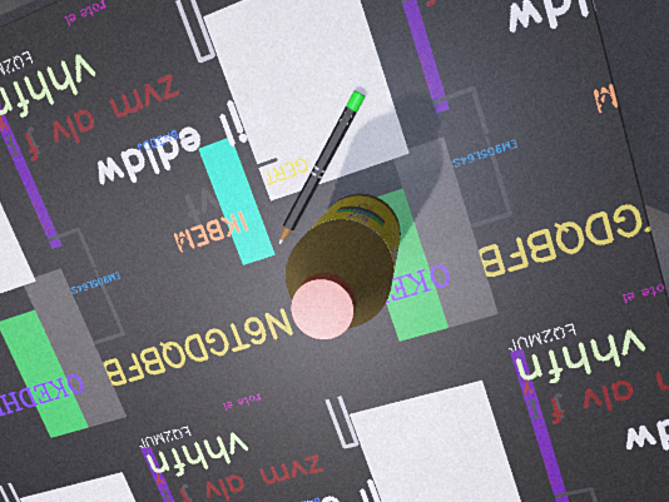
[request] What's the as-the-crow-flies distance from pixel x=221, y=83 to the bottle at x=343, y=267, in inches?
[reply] about 8.8 inches
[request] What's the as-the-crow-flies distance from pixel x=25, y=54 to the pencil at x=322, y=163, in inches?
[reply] about 9.8 inches
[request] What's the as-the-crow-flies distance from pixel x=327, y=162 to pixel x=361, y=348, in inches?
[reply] about 6.0 inches
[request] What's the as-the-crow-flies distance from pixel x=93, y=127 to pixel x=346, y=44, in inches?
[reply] about 8.3 inches
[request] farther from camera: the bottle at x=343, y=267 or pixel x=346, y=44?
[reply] pixel x=346, y=44
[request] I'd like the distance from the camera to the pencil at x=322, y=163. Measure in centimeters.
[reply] about 46.4 centimeters
